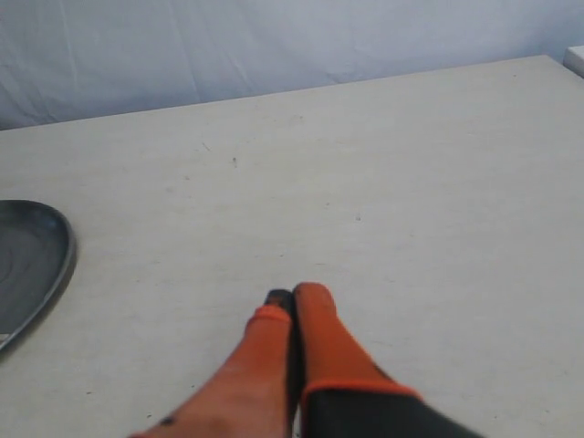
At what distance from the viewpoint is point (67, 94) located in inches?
27.24

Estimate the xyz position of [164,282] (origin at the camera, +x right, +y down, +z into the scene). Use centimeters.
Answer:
(-10.6, 6.8, 37.9)

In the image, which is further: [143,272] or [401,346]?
[143,272]

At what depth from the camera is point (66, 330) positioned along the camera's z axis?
352mm

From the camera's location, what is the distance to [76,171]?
55.5cm

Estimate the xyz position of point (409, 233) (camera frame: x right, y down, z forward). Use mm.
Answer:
(102, 28, 386)

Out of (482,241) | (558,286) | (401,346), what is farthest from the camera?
(482,241)

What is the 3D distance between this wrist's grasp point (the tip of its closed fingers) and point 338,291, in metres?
0.231

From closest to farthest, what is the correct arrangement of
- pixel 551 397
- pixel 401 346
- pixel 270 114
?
pixel 551 397 < pixel 401 346 < pixel 270 114

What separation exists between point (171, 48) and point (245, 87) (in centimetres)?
12.0

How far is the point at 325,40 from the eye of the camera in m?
0.652

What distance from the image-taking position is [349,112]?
0.583 metres

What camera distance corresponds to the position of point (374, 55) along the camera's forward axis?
0.668 m

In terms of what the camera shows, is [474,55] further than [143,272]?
Yes

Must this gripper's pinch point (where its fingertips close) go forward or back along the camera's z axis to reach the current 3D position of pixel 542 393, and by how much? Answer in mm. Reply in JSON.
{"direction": "forward", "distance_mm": 144}

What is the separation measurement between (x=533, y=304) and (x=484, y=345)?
0.171 ft

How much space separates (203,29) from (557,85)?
1.541ft

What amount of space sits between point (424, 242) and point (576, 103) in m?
0.301

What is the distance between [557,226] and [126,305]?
0.355 m

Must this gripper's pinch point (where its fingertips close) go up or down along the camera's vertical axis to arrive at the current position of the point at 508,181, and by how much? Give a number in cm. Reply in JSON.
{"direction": "up", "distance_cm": 5.2}

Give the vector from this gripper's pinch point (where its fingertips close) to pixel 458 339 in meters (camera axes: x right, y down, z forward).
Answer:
(0.109, 0.058, 0.179)

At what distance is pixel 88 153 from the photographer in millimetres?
589

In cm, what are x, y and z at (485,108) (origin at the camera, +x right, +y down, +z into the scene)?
(23.4, -11.1, 54.4)

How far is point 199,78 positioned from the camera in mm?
680

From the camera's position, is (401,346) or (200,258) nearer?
(401,346)

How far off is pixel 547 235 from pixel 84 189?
1.541 ft

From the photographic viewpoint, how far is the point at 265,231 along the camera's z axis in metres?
0.414
